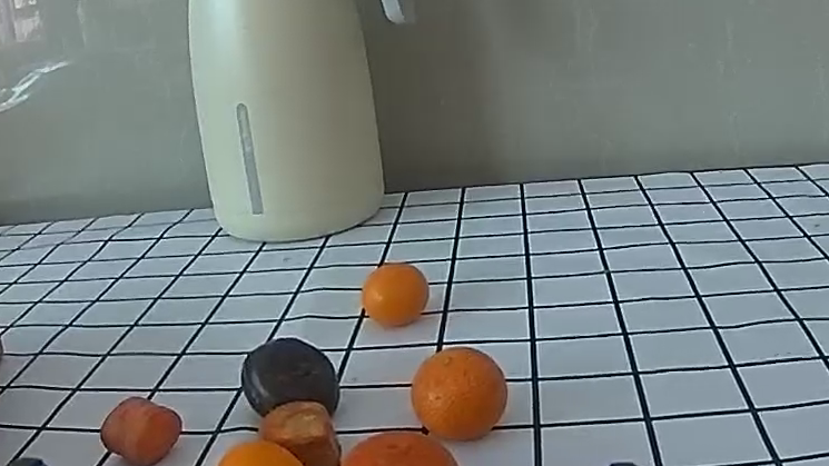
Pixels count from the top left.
**Would the bigger orange at (456,393) go between two walls 20 mm apart?**
No

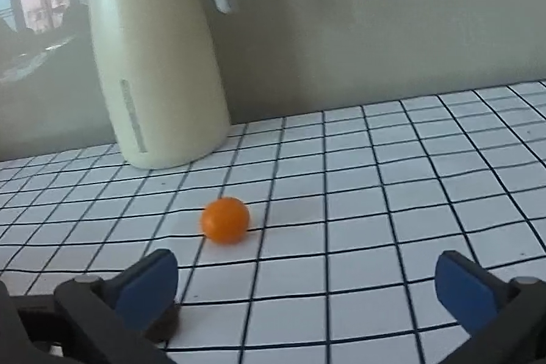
**Would the orange at (222,217) go between two walls 60 mm apart?**
Yes

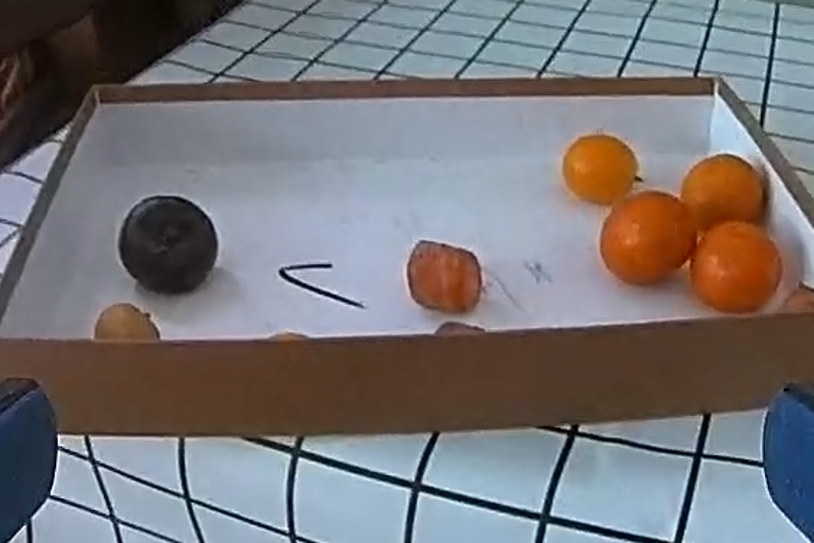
**Would the dark round fruit at (169,243) go between two walls 20 mm apart?**
No

